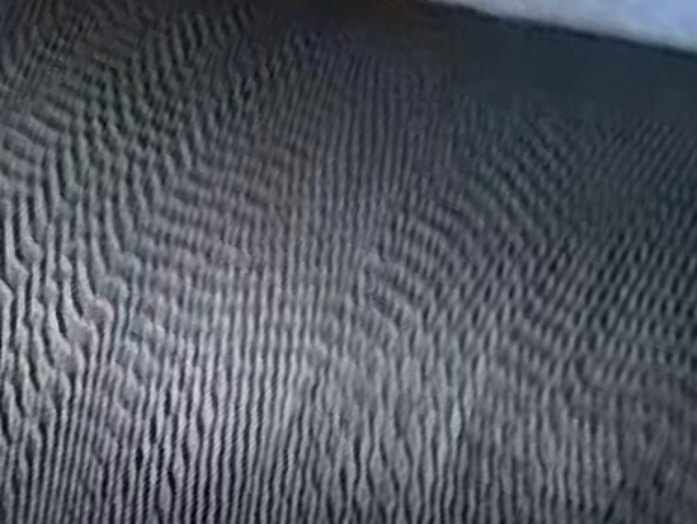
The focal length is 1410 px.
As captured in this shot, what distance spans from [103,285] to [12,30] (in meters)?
0.144

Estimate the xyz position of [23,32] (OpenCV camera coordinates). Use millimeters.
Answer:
(-117, -83, 499)

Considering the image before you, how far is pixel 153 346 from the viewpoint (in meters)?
0.384

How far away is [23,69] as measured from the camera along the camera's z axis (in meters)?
0.477

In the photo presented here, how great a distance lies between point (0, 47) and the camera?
49.1 cm

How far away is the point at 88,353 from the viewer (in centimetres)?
38.8

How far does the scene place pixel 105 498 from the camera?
1.221 ft

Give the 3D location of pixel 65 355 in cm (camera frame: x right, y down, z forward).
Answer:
(-7.9, 2.6, 39.0)

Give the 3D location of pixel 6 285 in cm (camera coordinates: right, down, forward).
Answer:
(-10.1, 0.7, 40.9)

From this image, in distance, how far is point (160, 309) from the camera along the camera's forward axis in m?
0.390

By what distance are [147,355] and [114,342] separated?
0.010m

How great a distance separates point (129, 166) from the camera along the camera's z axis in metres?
0.435

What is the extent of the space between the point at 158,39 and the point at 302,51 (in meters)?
0.051

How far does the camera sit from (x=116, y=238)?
0.411m

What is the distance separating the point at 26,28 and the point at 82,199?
0.345 feet

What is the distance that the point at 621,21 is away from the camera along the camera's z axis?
6.952 feet
